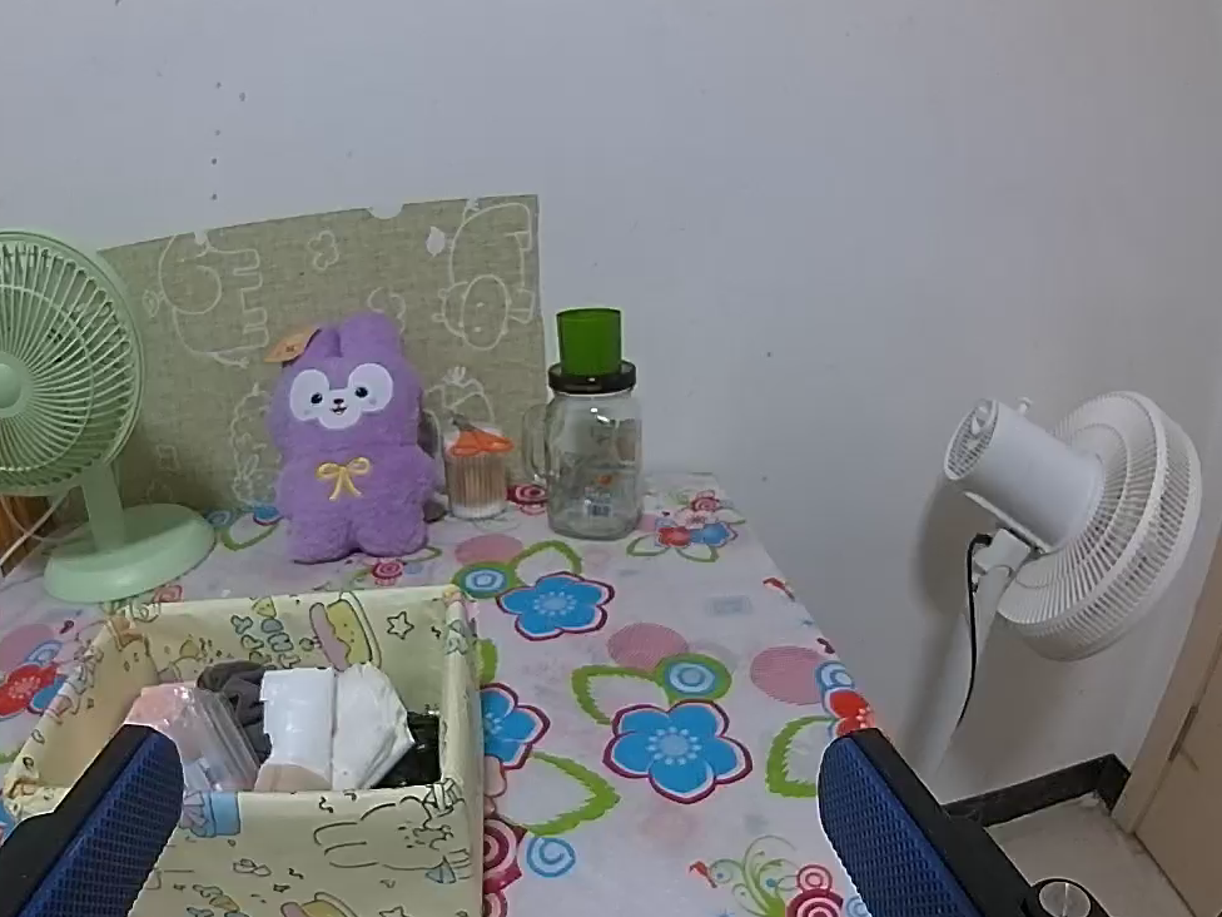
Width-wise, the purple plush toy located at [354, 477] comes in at 125 mm.
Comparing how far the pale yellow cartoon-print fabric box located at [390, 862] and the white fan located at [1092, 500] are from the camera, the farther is the white fan.
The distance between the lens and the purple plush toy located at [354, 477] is 626 mm.
